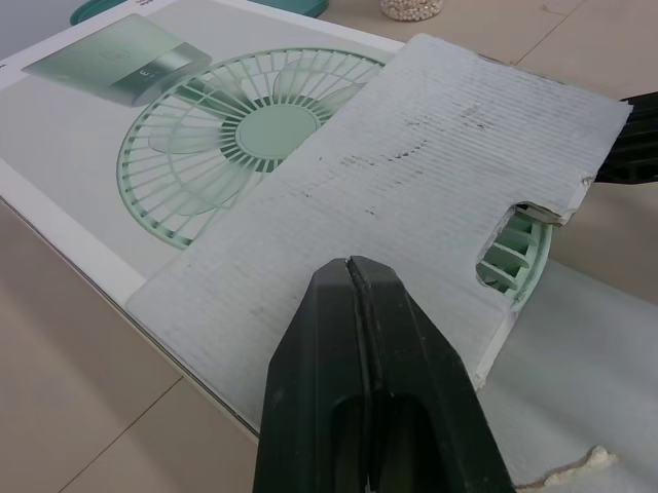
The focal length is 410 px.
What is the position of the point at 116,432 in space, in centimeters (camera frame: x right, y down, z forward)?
(-8.8, 7.6, 16.7)

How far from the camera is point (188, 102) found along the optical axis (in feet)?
0.502

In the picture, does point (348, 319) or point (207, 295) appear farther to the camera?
point (207, 295)

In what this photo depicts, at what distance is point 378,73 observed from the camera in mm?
152

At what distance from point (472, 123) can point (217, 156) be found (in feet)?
0.276

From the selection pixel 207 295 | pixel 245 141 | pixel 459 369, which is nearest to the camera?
pixel 459 369

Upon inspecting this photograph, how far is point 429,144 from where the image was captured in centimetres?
12.8

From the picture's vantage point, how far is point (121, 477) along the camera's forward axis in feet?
0.517

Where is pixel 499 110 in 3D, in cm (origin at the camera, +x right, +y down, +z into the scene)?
(5.7, -4.6, 13.4)

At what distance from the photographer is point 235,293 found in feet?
0.336

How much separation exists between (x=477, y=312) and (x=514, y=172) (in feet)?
0.159

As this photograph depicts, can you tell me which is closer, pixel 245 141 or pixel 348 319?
pixel 348 319

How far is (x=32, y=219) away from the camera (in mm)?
125

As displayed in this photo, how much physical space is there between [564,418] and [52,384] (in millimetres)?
215

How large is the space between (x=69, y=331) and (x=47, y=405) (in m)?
0.035

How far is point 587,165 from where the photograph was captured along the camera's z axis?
117mm

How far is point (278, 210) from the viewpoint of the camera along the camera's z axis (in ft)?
0.386

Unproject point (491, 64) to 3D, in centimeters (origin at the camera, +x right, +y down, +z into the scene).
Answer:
(6.0, -6.8, 14.8)

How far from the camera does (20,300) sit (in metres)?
0.212

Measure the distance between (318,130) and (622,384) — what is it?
151 mm

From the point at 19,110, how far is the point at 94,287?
0.331 ft

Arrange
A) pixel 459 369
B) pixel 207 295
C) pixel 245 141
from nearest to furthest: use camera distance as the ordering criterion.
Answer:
pixel 459 369
pixel 207 295
pixel 245 141

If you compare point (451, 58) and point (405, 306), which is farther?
point (451, 58)
